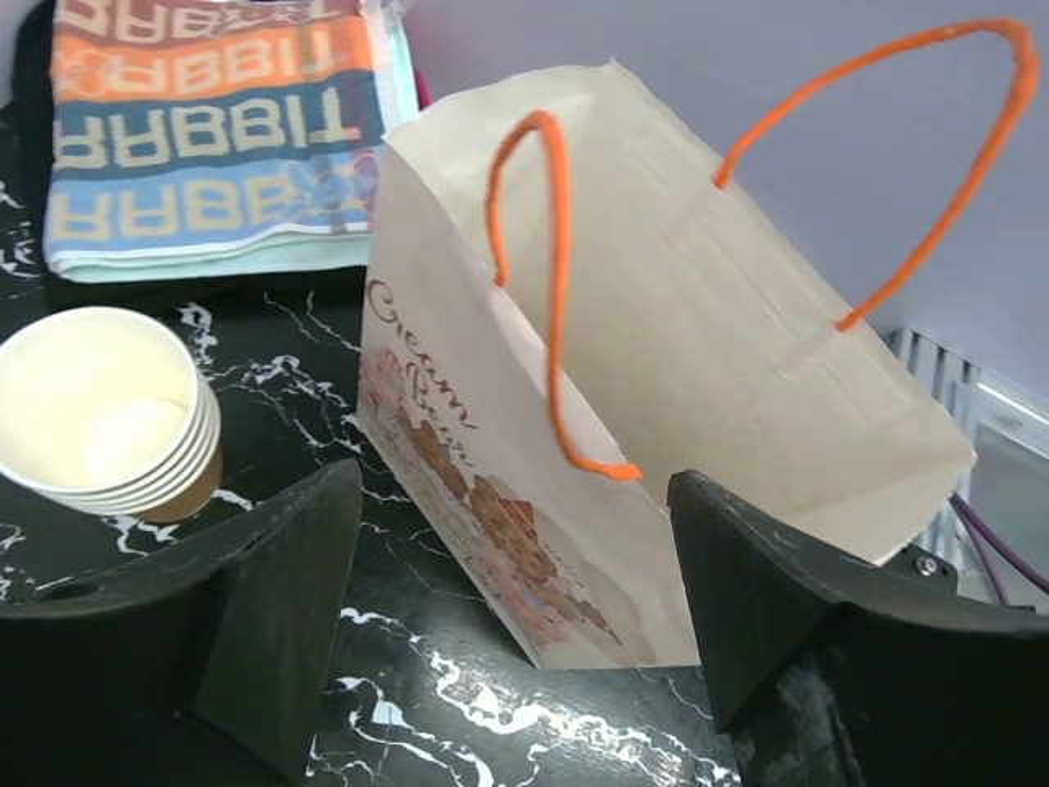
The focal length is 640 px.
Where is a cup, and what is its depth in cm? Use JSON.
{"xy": [110, 418], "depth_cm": 35.0}
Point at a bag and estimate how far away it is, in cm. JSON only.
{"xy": [700, 351], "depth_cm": 29.6}
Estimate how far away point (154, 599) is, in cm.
6.8
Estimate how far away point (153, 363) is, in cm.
32.4
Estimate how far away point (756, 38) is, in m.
0.441
